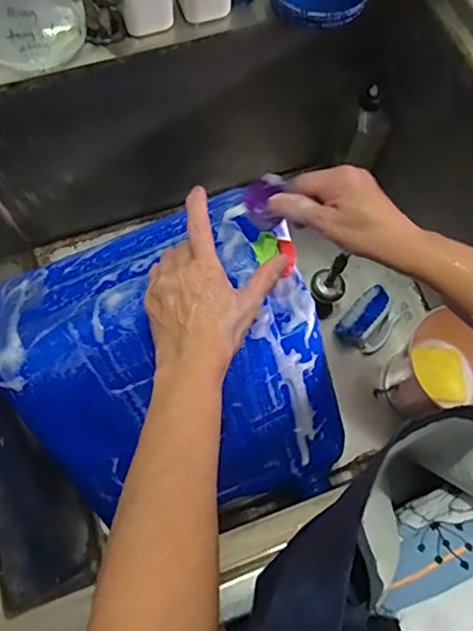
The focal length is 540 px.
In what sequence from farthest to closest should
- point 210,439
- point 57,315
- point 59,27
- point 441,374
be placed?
point 441,374 > point 59,27 > point 57,315 > point 210,439

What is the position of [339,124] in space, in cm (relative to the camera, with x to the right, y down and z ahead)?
(17.4, -32.3, 88.1)

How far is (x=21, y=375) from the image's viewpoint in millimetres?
497

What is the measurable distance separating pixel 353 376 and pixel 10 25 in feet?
2.307

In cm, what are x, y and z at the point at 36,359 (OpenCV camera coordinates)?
(-18.2, 3.9, 49.5)

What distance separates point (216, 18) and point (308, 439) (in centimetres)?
52.2

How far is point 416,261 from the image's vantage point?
16.75 inches

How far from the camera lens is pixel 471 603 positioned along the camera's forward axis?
8.89 inches

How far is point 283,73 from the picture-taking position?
860 mm

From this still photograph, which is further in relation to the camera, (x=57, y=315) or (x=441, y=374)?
(x=441, y=374)

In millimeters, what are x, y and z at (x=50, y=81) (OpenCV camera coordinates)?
(-220, -278, 609)

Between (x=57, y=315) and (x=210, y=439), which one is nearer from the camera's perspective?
(x=210, y=439)

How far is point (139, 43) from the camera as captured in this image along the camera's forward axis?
60.9cm

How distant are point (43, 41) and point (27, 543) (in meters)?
0.541

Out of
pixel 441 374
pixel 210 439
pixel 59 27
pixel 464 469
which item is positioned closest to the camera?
pixel 464 469

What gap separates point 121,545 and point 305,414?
338 mm

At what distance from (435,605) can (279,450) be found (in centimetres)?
43.2

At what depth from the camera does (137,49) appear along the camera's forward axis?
1.992 ft

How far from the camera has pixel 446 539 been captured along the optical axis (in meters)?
0.260

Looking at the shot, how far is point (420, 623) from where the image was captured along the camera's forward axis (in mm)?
220

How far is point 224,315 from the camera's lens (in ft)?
1.430

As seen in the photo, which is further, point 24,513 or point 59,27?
point 59,27

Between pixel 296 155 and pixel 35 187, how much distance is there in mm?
453
